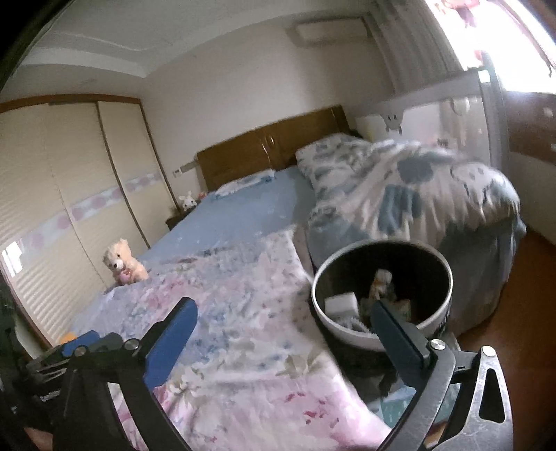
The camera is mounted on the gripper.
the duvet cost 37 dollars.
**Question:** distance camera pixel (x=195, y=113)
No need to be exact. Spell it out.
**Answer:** Eighty-four inches

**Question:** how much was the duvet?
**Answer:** the duvet was 37 dollars.

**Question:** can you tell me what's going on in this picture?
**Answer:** a gripper reaches over a bed with a floral cover in a bedroom, with a round black container holding a few items, a soft toy and a crumpled duvet around it.

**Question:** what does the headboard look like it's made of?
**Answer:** brown wood

